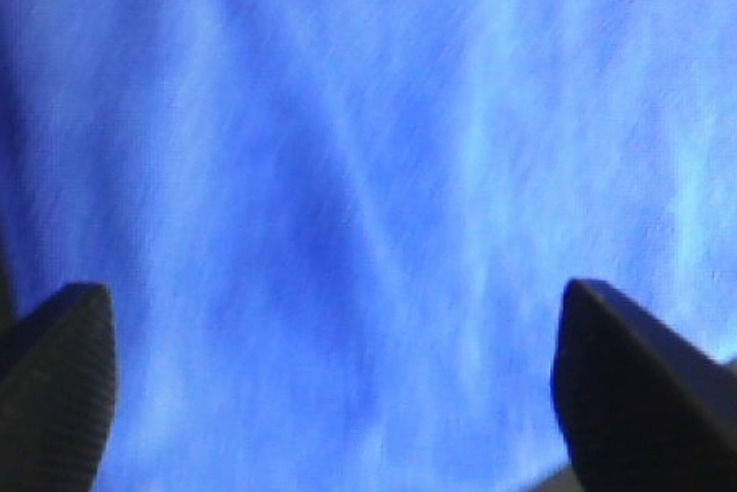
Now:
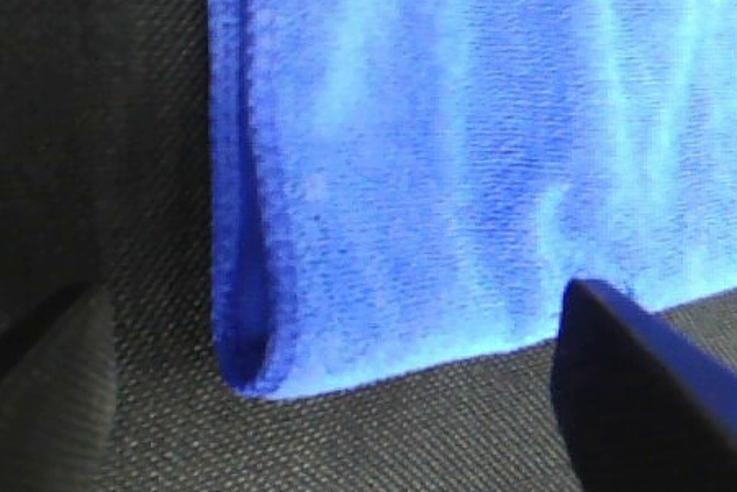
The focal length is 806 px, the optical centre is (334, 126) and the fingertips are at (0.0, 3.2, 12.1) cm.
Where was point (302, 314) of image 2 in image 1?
out of view
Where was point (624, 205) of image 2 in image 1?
[443, 427]
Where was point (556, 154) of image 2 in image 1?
[369, 402]
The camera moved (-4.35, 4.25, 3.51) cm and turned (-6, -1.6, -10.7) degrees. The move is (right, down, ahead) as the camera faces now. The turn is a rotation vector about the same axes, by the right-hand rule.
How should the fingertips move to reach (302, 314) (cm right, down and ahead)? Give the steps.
Same point in image 1: out of view, so can't triangulate
Estimated depth ≈ 14.2 cm
Right of the camera = (x - centre x) × depth / focal length = (302 - 334) × 14.2 / 806 = -0.6 cm
Down from the camera = (y - centre y) × depth / focal length = (314 - 126) × 14.2 / 806 = 3.3 cm
Offset = (right, down, depth) - fingertips = (-0.6, 3.3, 14.2) - (0.0, 3.2, 12.1) = (-0.6, 0.1, 2.1) cm
If I closed now, would that point be between the fingertips? no
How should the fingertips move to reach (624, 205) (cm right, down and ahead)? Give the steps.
Same point in image 1: (443, 427)
Lens distortion: small
With the camera's turn undone = (443, 427) rotated by (6, 1.6, 10.7) degrees = (413, 352)
Disparity in x = 413 - 624 = -211 px
Pixels from centre = 413 - 334 = 79 px
Depth = (focal length × move right - pixels from centre × move ahead) / disparity = (806 × (-4.35) - 79 × 3.51) / (-211) = (-3506.1 - 277.29) / (-211) = -3783.39 / (-211) = 17.9 cm
Right of the camera = (x - centre x) × depth / focal length = (624 - 334) × 17.9 / 806 = 6.4 cm
Down from the camera = (y - centre y) × depth / focal length = (205 - 126) × 17.9 / 806 = 1.8 cm
Offset = (right, down, depth) - fingertips = (6.4, 1.8, 17.9) - (0.0, 3.2, 12.1) = (6.4, -1.4, 5.8) cm
If I closed now, would that point be between the fingertips? no
